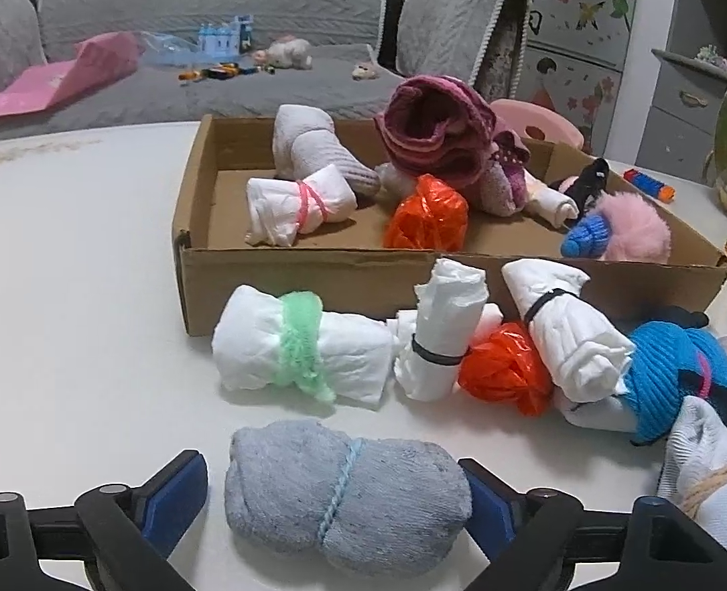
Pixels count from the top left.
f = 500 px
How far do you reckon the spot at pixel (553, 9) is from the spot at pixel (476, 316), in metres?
About 1.487m
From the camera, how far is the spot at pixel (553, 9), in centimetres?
About 125.3cm
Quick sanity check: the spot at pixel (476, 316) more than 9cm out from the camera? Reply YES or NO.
YES
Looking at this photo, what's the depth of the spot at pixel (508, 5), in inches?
About 40.9in
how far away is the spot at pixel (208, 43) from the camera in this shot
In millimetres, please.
About 1337mm
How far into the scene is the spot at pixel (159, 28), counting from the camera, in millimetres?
About 1366mm
